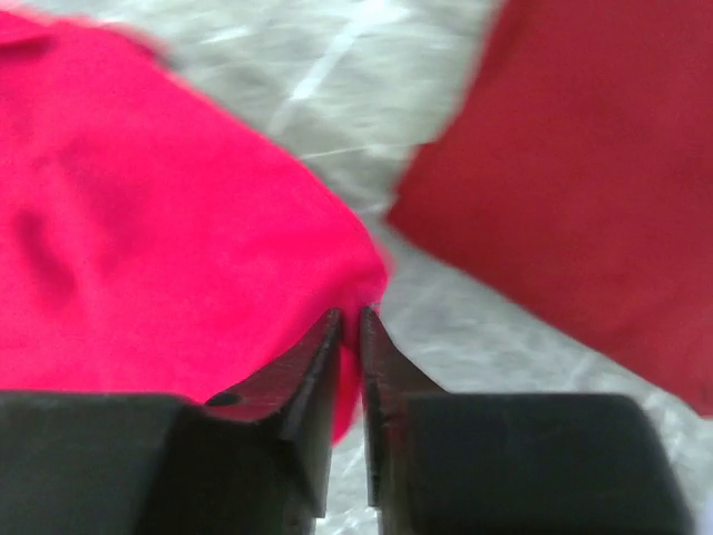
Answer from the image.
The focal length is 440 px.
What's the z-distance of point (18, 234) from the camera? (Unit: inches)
About 6.9 in.
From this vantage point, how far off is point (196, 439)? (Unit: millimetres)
About 40 mm.
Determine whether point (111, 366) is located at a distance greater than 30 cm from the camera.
No.
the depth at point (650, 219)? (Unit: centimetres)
About 22.0 cm.
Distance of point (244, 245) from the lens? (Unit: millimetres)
About 182 mm.
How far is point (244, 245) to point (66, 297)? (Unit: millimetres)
About 78 mm.
